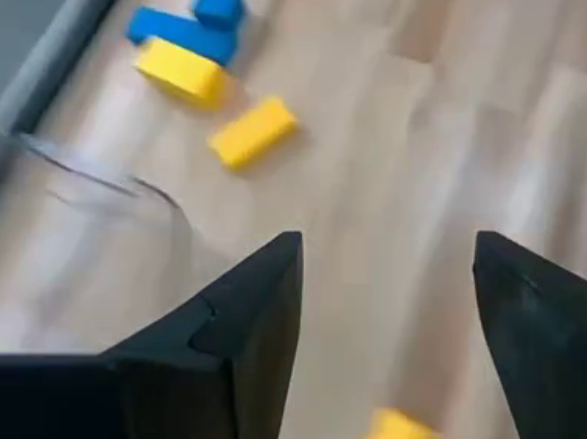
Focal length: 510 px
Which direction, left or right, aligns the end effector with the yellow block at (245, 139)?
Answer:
left
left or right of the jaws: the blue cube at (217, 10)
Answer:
left
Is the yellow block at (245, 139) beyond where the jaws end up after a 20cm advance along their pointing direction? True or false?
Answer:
true
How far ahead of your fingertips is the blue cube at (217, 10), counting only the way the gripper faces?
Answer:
31.4cm
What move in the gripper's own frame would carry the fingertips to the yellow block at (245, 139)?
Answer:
left 8.6cm, down 5.0cm, forward 25.8cm
